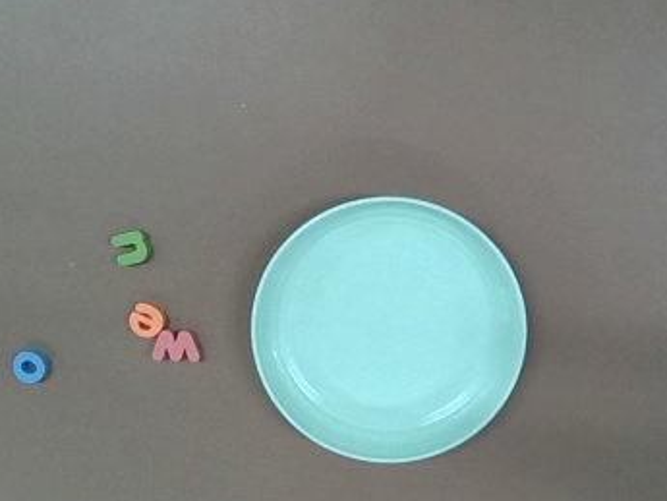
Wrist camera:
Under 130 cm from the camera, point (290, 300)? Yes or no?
Yes
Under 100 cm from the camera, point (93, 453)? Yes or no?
Yes
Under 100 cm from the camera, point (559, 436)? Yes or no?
Yes
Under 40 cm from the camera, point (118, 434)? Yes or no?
No
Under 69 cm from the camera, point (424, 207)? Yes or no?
Yes
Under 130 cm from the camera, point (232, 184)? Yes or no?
Yes
